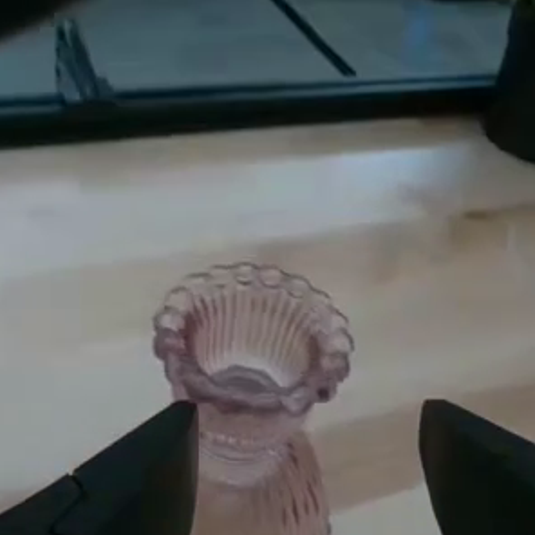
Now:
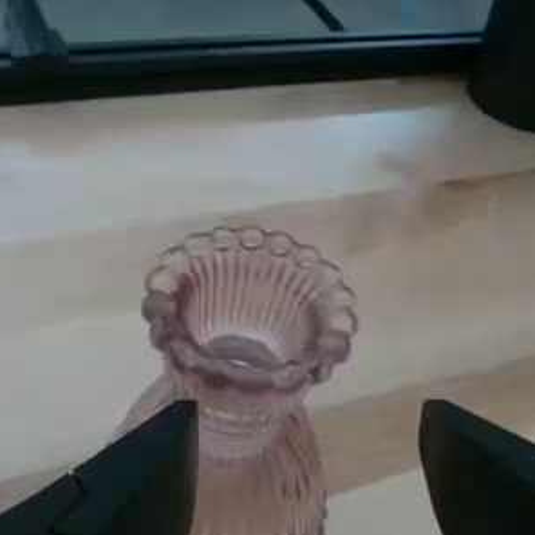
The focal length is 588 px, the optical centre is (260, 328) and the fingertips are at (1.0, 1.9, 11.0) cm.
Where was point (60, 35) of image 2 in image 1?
[107, 82]
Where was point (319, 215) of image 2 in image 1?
[346, 244]
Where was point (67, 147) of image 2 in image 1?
[113, 182]
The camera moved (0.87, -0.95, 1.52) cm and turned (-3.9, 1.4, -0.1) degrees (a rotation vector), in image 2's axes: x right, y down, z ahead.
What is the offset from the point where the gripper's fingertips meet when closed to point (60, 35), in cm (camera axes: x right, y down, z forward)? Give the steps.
Same point in image 1: (107, 82)
Lens distortion: small
Corrected for the turn = (107, 82) rotated by (3.9, -1.4, 0.1) degrees = (87, 31)
Shift in x = 87 − 60 = 27 px
Pixels from centre = 87 − 260 = -173 px
Depth = (focal length × move right − pixels from centre × move ahead) / shift = (588 × 0.87 − (-173) × 1.52) / 27 = (511.56 − (-262.96)) / 27 = 774.52 / 27 = 28.7 cm
Right of the camera ≈ -9.9 cm
Down from the camera ≈ -14.5 cm
Offset = (right, down, depth) − fingertips = (-9.9, -14.5, 28.7) − (1.0, 1.9, 11.0) = (-10.9, -16.4, 17.7) cm
Would closing now pinch that exact spot? no
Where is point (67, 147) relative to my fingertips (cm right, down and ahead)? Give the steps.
Same point in image 1: (113, 182)
Lens distortion: small
Corrected for the turn = (113, 182) rotated by (3.9, -1.4, 0.1) degrees = (95, 137)
Shift in x = 95 − 67 = 28 px
Pixels from centre = 95 − 260 = -165 px
Depth = (focal length × move right − pixels from centre × move ahead) / shift = (588 × 0.87 − (-165) × 1.52) / 28 = (511.56 − (-250.8)) / 28 = 762.36 / 28 = 27.2 cm
Right of the camera = (x − centre x) × depth / focal length = (67 − 260) × 27.2 / 588 = -8.9 cm
Down from the camera = (y − centre y) × depth / focal length = (147 − 328) × 27.2 / 588 = -8.4 cm
Offset = (right, down, depth) − fingertips = (-8.9, -8.4, 27.2) − (1.0, 1.9, 11.0) = (-9.9, -10.3, 16.2) cm
Would closing now pinch that exact spot? no
